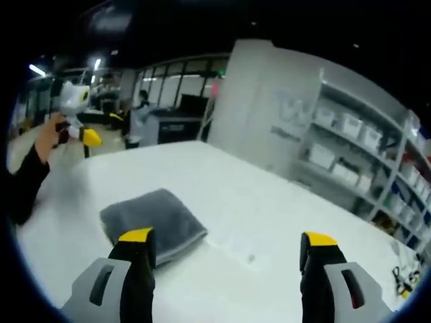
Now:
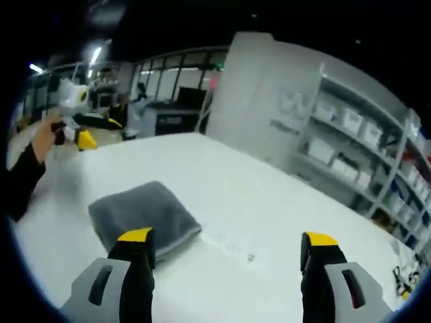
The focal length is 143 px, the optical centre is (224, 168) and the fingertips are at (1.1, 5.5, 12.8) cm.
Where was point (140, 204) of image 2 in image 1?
[149, 210]
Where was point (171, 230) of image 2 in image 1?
[178, 234]
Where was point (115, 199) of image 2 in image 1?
[126, 205]
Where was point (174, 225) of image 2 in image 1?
[181, 230]
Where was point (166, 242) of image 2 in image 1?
[173, 245]
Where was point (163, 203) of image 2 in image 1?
[171, 209]
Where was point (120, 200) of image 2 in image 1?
[131, 206]
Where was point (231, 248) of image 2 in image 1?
[234, 251]
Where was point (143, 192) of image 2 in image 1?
[152, 199]
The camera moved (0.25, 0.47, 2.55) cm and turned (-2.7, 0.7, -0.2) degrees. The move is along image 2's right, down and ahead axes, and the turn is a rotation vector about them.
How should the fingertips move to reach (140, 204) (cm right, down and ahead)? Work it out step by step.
Match in image 1: (149, 210)
Lens distortion: too large to triangulate
Depth by eye ≈ 22.8 cm
Right of the camera ≈ -15.8 cm
Down from the camera ≈ 6.9 cm
From the fingertips = (right, down, depth) - fingertips = (-15.8, 6.9, 22.8) - (1.1, 5.5, 12.8) = (-16.9, 1.4, 10.0) cm
Between the fingers? no
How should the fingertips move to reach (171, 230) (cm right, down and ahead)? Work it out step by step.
Match in image 1: (178, 234)
Lens distortion: too large to triangulate
Depth by eye ≈ 22.0 cm
Right of the camera ≈ -9.3 cm
Down from the camera ≈ 10.9 cm
From the fingertips = (right, down, depth) - fingertips = (-9.3, 10.9, 22.0) - (1.1, 5.5, 12.8) = (-10.4, 5.4, 9.2) cm
Between the fingers? no
